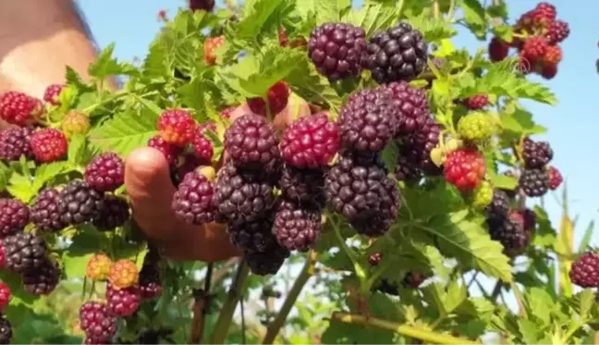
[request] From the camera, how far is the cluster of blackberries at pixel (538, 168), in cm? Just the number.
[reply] 72.3
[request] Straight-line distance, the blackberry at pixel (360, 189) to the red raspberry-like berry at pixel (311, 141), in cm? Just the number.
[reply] 2.2
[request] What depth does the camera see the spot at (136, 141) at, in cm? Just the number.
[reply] 49.1
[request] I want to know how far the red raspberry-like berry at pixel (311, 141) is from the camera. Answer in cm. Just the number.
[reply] 41.0
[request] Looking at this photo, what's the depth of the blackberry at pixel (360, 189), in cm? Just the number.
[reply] 40.8
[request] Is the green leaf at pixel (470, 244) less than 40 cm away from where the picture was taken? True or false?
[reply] false
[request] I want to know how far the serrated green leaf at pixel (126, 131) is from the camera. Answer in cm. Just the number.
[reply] 49.2
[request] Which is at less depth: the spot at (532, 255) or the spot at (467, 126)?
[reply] spot at (467, 126)
